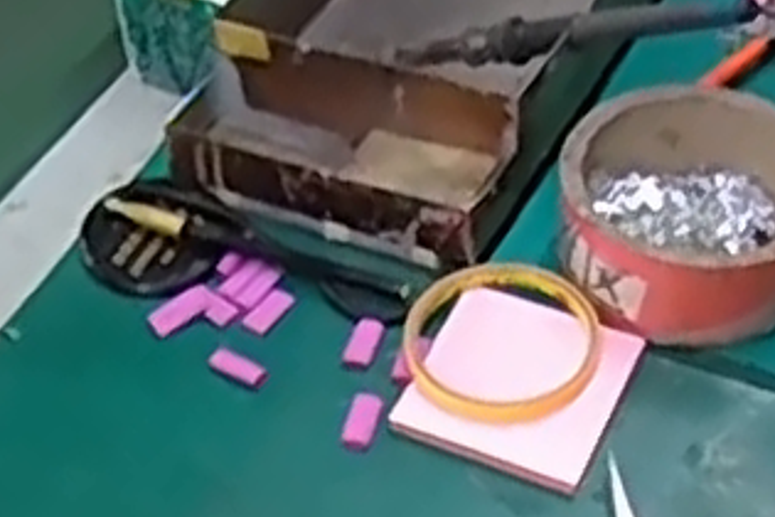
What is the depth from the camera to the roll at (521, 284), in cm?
65.1
